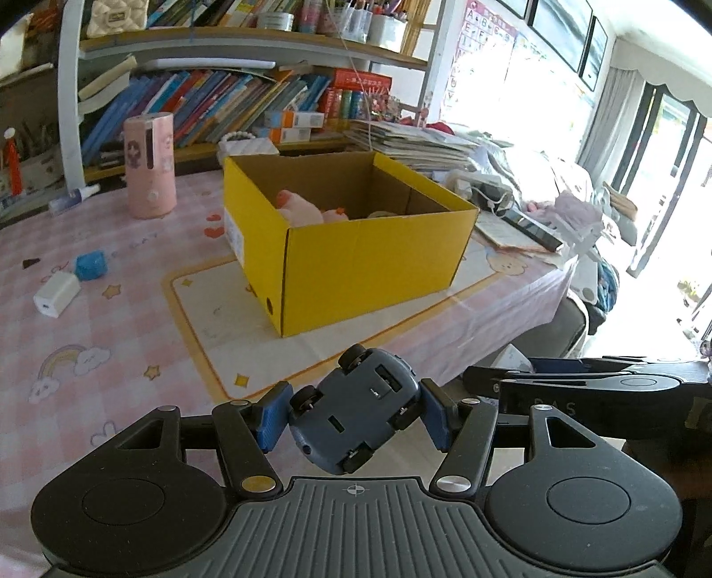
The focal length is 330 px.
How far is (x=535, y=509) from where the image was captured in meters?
0.048

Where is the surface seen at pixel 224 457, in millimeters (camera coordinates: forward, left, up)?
(68, 31, -35)

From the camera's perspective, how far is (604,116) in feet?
7.616

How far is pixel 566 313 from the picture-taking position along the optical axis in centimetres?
78.2

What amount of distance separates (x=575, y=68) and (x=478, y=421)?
9.686 ft

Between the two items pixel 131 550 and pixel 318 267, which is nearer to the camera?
pixel 131 550

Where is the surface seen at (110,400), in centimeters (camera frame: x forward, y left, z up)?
(21.5, 20.8, -7.8)

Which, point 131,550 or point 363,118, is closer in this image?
point 131,550

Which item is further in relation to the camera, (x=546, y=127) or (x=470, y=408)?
(x=546, y=127)

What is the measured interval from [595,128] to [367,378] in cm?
393.4

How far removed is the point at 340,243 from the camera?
272mm

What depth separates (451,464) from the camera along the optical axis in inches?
2.65

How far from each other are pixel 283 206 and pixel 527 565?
373 mm

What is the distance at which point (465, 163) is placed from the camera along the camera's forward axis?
2.565 ft

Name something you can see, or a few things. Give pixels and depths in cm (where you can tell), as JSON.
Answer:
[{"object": "white charger", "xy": [57, 295]}, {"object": "pink soft toy", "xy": [297, 207], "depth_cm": 35.9}, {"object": "pink cylinder", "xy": [149, 166], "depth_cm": 38.5}, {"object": "open yellow cardboard box", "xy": [356, 249], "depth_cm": 28.6}, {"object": "blue-grey toy car", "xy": [356, 411], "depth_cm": 12.7}]

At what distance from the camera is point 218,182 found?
578mm

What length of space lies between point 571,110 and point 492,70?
1.412 metres

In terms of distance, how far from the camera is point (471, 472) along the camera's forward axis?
6.3cm
